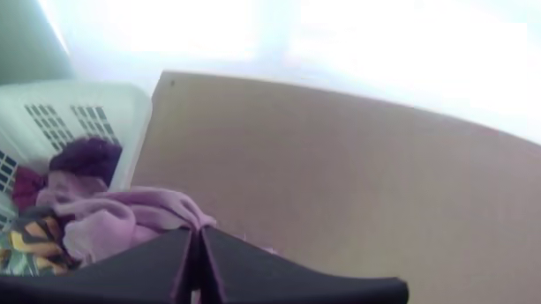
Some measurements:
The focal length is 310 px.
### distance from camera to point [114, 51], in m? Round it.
Somewhere near 0.70 meters.

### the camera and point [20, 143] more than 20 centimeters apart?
yes

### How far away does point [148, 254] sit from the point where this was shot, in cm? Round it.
Somewhere near 7 centimeters.

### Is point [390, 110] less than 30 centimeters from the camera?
no

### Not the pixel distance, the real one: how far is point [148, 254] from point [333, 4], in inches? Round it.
Approximately 24 inches.

